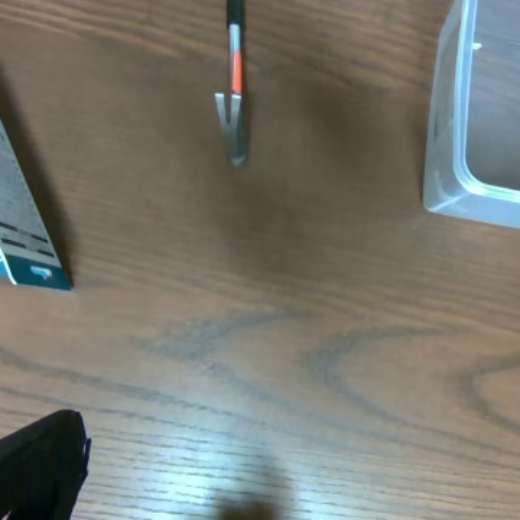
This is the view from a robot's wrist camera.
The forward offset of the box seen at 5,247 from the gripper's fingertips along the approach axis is 164mm.
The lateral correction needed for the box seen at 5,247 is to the left.
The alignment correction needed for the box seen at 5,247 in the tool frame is 175mm left and 35mm down.
